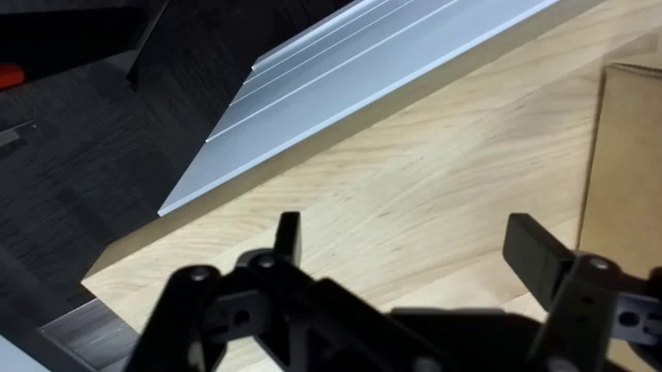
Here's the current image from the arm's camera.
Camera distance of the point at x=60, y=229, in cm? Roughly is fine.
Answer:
118
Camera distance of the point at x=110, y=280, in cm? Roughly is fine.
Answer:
21
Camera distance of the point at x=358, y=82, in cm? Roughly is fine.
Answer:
26
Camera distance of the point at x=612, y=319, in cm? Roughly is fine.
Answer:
9
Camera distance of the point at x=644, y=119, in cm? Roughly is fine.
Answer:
16
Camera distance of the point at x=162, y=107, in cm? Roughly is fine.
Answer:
104
